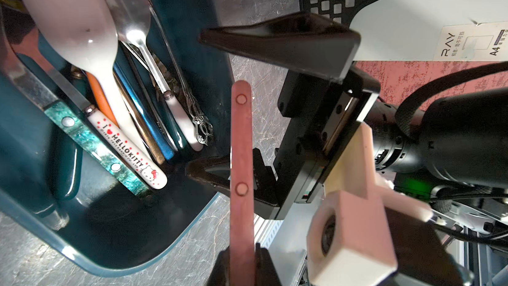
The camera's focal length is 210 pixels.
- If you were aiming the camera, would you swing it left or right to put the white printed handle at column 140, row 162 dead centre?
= left
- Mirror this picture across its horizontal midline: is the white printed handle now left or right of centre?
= left
